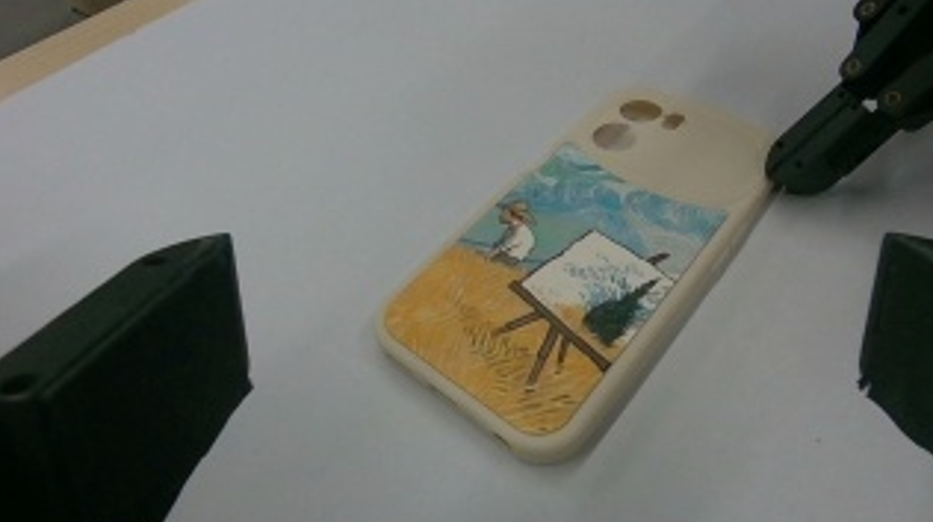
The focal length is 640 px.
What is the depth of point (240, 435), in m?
0.196
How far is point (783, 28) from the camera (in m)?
0.343
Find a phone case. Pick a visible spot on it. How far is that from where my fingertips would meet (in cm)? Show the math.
Where the fingertips would meet: pixel (555, 252), depth ≈ 11.4 cm
Phone case: pixel (535, 319), depth ≈ 20.7 cm
Ahead = object depth - fingertip depth = 20.7 - 11.4 = 9.3 cm
Right of the fingertips ≈ 0.2 cm
Down from the fingertips ≈ 2.8 cm
Straight-line distance = sqrt(ahead^2 + right^2 + down^2) = sqrt(9.3^2 + 0.2^2 + 2.8^2) = 9.7 cm
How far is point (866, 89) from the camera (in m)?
0.235
